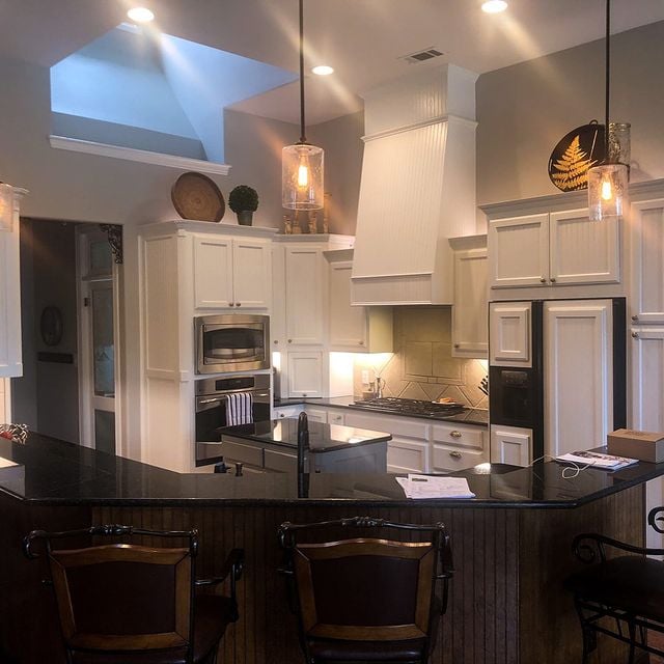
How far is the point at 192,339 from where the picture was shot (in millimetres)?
5199

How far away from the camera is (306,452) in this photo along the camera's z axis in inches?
110

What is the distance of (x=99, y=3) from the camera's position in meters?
3.88

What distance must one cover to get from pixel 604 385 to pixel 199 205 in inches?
130

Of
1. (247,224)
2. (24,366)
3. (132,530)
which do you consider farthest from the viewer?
(24,366)

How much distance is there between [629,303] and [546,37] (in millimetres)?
1834

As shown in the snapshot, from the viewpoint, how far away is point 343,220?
6.39 meters

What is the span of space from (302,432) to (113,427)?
369 centimetres

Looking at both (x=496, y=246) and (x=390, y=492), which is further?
(x=496, y=246)

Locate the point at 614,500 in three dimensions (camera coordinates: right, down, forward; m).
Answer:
(1.13, 0.67, 2.82)

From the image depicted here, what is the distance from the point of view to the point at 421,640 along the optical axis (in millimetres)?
1979

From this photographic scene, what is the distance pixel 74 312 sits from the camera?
6.59 m

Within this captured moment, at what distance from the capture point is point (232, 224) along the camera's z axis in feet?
18.5

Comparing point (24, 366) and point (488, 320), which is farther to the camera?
point (24, 366)

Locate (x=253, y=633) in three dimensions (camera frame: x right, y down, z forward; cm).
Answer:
(-27, 105, 246)

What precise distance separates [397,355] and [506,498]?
142 inches

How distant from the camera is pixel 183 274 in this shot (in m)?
5.14

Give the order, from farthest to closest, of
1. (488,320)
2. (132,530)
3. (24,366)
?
(24,366) > (488,320) > (132,530)

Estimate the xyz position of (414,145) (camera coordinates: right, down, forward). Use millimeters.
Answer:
(613, -1385, 5250)

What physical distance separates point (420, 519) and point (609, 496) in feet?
2.83

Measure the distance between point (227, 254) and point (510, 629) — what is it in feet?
12.1

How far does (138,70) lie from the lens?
19.0 ft

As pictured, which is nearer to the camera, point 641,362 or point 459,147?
point 641,362
